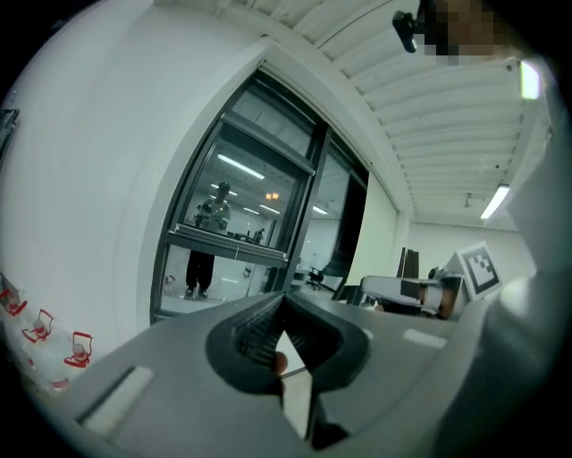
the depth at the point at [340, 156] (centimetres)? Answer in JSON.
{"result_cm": 134.3}
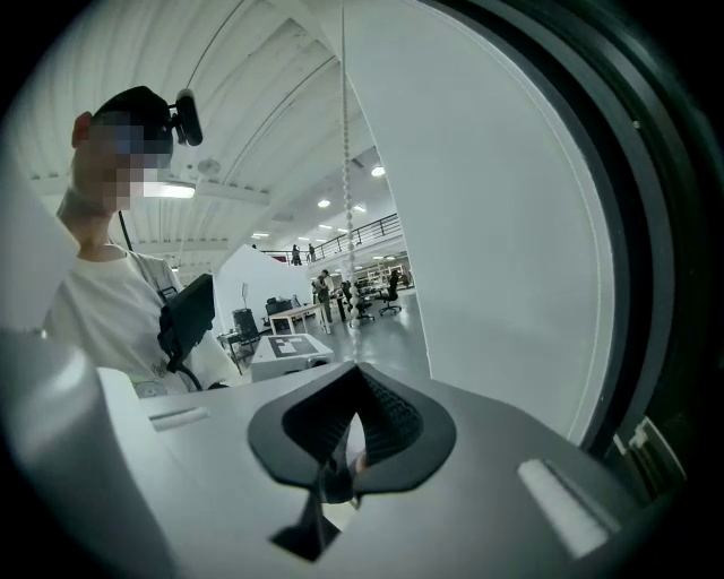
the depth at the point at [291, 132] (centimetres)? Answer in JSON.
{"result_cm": 118.1}
